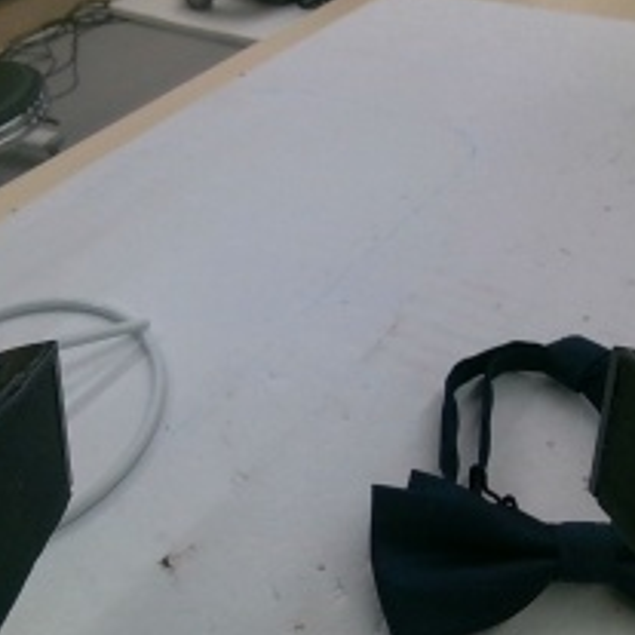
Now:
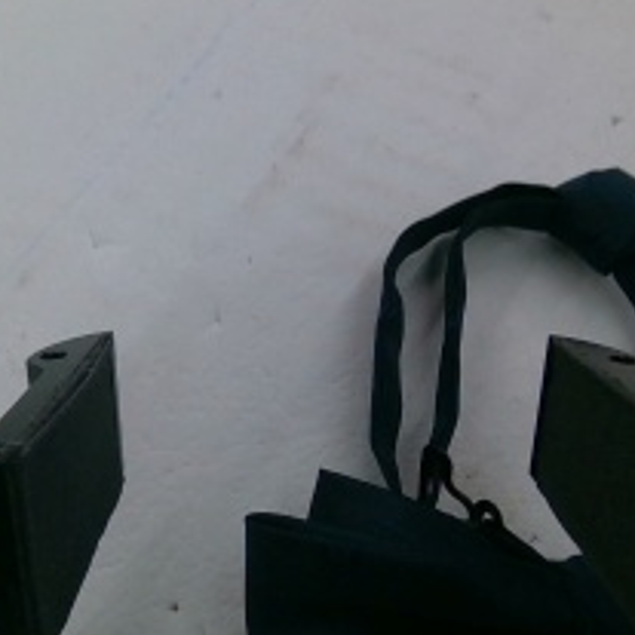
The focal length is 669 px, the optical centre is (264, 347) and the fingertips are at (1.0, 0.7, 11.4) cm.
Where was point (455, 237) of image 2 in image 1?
[488, 376]
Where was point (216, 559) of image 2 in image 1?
[347, 542]
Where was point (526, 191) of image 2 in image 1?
[526, 346]
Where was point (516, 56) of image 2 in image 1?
[524, 284]
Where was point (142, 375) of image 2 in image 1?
[299, 445]
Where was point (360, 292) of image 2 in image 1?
[432, 404]
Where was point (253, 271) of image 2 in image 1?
[367, 393]
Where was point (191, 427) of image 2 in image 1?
[330, 473]
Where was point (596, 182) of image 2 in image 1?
[568, 342]
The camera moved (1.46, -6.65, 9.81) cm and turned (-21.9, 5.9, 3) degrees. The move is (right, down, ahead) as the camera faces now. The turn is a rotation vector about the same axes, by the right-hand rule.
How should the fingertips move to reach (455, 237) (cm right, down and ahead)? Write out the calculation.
In image 1: (488, 376)
Lens distortion: small
With the camera's turn undone = (488, 376) rotated by (21.9, -5.9, -3) degrees = (419, 103)
Disparity in y = 103 - 237 = -134 px
Pixels from centre = 103 - 347 = -244 px
Depth = (focal length × move down - pixels from centre × move ahead) / disparity = (669 × (-6.65) - (-244) × 9.81) / (-134) = (-4448.85 - (-2393.64)) / (-134) = -2055.21 / (-134) = 15.3 cm
Right of the camera = (x - centre x) × depth / focal length = (455 - 264) × 15.3 / 669 = 4.4 cm
Down from the camera = (y - centre y) × depth / focal length = (237 - 347) × 15.3 / 669 = -2.5 cm
Offset = (right, down, depth) - fingertips = (4.4, -2.5, 15.3) - (1.0, 0.7, 11.4) = (3.4, -3.2, 3.9) cm
Would closing now pinch that exact spot? no
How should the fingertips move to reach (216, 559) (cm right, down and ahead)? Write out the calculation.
In image 1: (347, 542)
Lens distortion: small
With the camera's turn undone = (347, 542) rotated by (21.9, -5.9, -3) degrees = (278, 278)
Disparity in y = 278 - 559 = -281 px
Pixels from centre = 278 - 347 = -69 px
Depth = (focal length × move down - pixels from centre × move ahead) / disparity = (669 × (-6.65) - (-69) × 9.81) / (-281) = (-4448.85 - (-676.89)) / (-281) = -3771.96 / (-281) = 13.4 cm
Right of the camera = (x - centre x) × depth / focal length = (216 - 264) × 13.4 / 669 = -1.0 cm
Down from the camera = (y - centre y) × depth / focal length = (559 - 347) × 13.4 / 669 = 4.2 cm
Offset = (right, down, depth) - fingertips = (-1.0, 4.2, 13.4) - (1.0, 0.7, 11.4) = (-2.0, 3.5, 2.0) cm
Would closing now pinch that exact spot? no
